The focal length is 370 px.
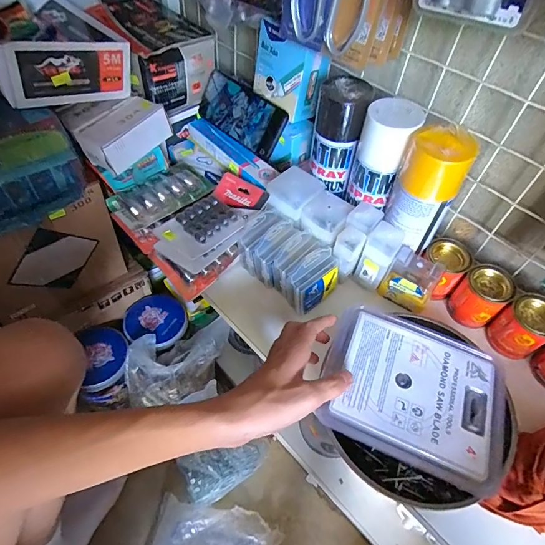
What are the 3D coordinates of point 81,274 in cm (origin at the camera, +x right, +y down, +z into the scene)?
(-31.6, 0.4, 61.2)

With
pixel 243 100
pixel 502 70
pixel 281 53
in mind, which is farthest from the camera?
pixel 243 100

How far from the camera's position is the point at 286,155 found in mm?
564

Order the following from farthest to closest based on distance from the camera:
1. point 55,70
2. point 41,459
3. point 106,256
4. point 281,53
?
point 106,256 > point 281,53 > point 55,70 > point 41,459

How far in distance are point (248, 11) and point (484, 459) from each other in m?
0.605

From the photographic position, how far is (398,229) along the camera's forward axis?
0.450 m

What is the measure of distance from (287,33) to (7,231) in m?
0.438

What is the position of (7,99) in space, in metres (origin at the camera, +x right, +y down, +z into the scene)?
(-0.319, -0.208, 0.445)

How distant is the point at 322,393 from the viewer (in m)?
0.326

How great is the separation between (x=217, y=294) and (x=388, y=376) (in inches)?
9.88

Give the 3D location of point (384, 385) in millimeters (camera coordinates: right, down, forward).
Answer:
(113, 114, 375)

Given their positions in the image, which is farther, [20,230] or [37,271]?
[37,271]

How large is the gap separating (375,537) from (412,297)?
41.4 cm

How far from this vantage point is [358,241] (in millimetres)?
449

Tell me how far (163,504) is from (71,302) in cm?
37.8

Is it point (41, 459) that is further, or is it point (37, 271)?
point (37, 271)

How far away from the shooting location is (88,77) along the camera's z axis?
46.8 cm

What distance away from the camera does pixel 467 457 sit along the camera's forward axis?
0.340 meters

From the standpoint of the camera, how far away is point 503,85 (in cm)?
40.6

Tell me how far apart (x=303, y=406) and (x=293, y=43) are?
17.61 inches

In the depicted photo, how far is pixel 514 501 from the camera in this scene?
13.82 inches

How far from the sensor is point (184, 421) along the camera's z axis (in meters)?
0.292

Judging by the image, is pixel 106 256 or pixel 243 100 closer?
pixel 243 100
